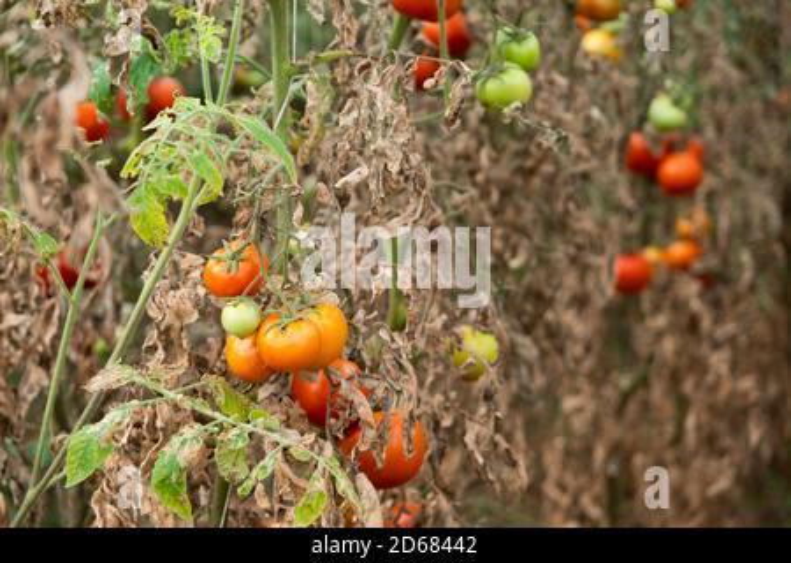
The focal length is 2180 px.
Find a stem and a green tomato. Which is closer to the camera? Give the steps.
Stem: at (120, 343), depth ≈ 195.2 cm
Green tomato: at (475, 352), depth ≈ 215.9 cm
Compare the depths: 195.2 < 215.9
Closer: stem
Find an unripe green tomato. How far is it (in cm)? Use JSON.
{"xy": [505, 87], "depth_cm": 208.5}
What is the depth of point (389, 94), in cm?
188.3
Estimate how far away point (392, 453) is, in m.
1.940
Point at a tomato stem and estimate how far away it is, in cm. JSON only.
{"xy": [65, 349], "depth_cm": 200.7}
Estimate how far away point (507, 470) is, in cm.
218.0
